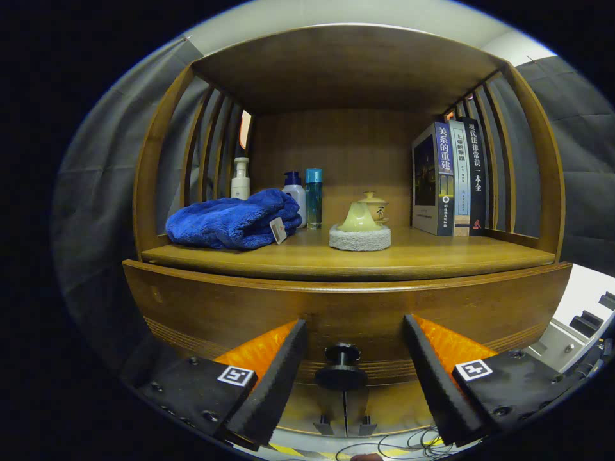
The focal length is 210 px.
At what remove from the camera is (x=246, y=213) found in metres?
0.250

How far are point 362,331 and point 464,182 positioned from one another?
1.134 ft

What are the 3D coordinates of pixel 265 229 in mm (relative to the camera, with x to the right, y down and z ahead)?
(-59, -2, 292)

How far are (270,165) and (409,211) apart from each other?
1.338 feet

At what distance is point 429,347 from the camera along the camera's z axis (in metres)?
0.081

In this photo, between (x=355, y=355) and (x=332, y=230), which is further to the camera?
(x=332, y=230)

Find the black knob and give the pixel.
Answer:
(341, 366)

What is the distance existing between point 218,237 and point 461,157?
0.423 m

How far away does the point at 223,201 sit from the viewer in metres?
0.362

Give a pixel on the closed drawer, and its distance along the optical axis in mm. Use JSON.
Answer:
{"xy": [348, 308], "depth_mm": 141}

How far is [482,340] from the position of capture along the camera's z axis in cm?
12.1

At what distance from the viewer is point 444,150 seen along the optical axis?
0.300 m

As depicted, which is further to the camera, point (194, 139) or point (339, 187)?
point (339, 187)

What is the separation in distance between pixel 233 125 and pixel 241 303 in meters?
0.485

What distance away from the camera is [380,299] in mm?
136

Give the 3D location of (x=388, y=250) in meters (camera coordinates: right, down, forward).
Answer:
(0.093, 0.027, 0.228)

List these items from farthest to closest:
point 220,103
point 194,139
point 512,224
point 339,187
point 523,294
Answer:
1. point 339,187
2. point 220,103
3. point 194,139
4. point 512,224
5. point 523,294

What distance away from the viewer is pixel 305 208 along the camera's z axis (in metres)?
0.472
